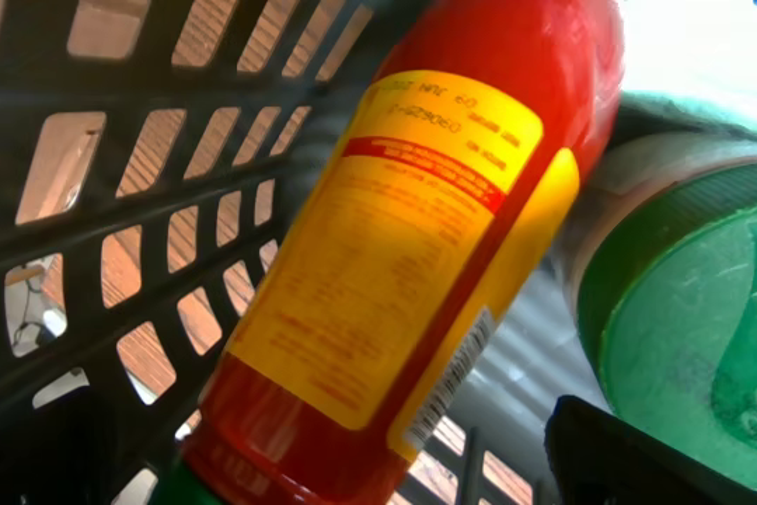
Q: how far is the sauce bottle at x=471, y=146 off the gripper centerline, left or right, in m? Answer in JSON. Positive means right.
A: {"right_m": 0.027}
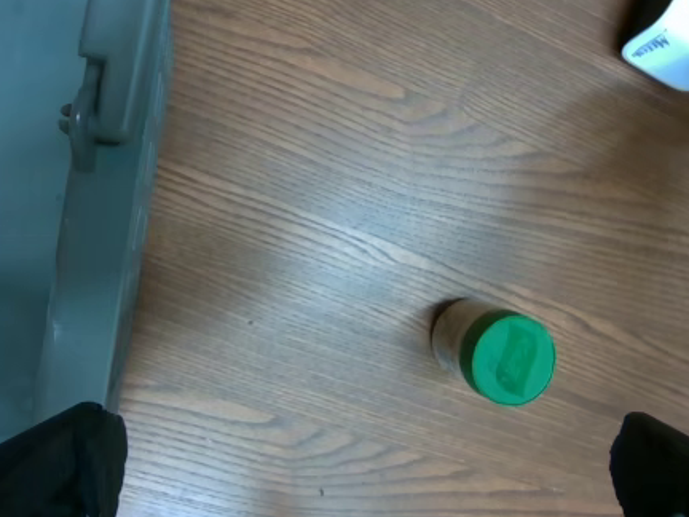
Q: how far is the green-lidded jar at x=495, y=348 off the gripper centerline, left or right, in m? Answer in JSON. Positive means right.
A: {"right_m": 0.091}
